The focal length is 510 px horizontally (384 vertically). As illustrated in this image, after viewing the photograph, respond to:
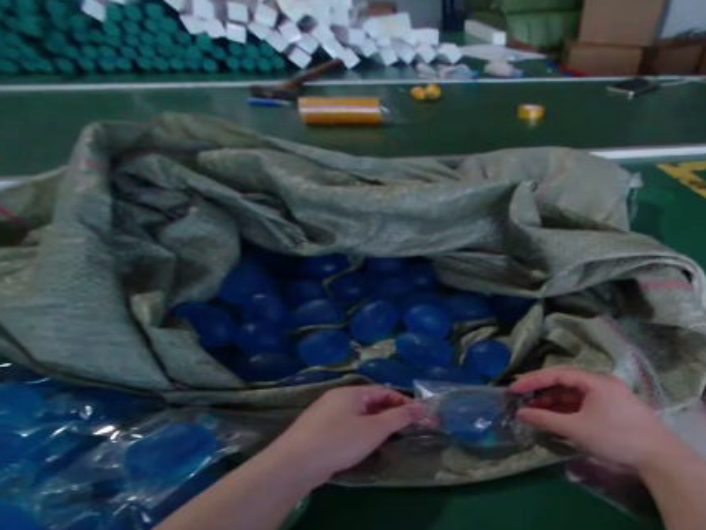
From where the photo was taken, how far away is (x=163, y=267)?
51.5 cm

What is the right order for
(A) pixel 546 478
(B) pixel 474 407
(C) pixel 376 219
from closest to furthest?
(A) pixel 546 478 < (B) pixel 474 407 < (C) pixel 376 219

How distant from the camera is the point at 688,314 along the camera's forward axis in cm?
38.4

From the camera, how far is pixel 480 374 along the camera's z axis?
432 mm

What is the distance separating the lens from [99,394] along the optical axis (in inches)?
18.55

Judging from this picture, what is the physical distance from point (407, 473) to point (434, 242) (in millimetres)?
331

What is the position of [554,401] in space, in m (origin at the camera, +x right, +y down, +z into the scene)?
(0.162, 0.142, 0.386)

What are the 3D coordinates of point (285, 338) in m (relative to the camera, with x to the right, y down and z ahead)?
(-0.064, 0.092, 0.519)

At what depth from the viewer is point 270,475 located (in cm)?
31.1

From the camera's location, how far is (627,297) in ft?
1.530

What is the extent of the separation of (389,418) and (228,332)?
0.205 metres

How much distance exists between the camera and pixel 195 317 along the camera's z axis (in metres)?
0.502

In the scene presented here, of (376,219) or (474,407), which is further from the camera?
(376,219)

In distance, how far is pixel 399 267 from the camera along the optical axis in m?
0.613

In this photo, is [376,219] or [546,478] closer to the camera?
[546,478]

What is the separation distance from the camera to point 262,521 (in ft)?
0.971

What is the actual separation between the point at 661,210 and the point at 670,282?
0.437 meters

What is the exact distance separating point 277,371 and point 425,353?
13.6 cm

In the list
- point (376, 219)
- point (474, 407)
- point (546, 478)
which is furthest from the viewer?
point (376, 219)

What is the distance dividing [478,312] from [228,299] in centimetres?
24.6

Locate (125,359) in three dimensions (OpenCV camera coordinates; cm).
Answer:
(-16.7, 9.7, 43.3)

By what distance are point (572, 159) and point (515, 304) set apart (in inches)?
14.55
